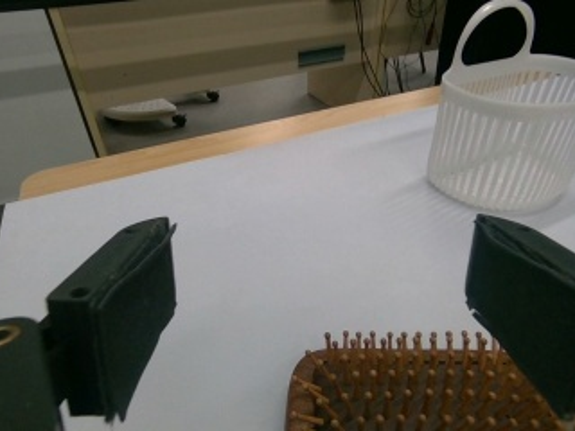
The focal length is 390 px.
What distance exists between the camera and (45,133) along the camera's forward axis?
1242mm

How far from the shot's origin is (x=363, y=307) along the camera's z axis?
24.3cm

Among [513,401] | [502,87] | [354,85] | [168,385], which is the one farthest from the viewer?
[354,85]

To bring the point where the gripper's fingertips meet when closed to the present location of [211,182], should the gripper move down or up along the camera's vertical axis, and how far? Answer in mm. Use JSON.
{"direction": "up", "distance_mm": 39}

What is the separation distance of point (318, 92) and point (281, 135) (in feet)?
5.726

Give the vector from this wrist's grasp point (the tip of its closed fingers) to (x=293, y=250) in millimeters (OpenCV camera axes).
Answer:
(-3, 18, 173)

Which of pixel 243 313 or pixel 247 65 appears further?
pixel 247 65

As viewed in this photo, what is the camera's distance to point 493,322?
0.090 meters

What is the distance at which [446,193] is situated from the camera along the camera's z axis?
33.4 cm

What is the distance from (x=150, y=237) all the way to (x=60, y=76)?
134.4 cm

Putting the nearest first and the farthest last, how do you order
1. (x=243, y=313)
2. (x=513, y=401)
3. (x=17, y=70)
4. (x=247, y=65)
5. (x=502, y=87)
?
(x=513, y=401) → (x=243, y=313) → (x=502, y=87) → (x=17, y=70) → (x=247, y=65)

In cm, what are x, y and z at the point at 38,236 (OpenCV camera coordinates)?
(-19.7, 1.6, 30.4)

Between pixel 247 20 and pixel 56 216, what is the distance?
1.240m

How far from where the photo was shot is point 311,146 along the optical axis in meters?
0.419

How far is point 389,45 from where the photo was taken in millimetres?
1656

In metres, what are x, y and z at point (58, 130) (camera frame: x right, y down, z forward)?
(-0.746, -0.278, 1.251)

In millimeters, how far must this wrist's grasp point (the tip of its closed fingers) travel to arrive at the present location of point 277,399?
120

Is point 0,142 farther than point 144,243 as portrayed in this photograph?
Yes

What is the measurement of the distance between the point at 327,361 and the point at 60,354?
0.152 m

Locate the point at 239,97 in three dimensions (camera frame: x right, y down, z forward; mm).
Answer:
(-269, -664, 2196)

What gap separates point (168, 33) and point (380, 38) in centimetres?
85.9

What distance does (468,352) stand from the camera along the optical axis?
0.641ft

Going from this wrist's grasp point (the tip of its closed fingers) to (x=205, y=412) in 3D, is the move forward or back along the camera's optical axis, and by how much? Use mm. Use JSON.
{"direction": "forward", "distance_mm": 78}

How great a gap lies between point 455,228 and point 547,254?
0.243m

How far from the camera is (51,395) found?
1.90 inches

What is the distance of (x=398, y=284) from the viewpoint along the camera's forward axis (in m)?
0.258

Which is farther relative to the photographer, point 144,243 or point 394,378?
point 394,378
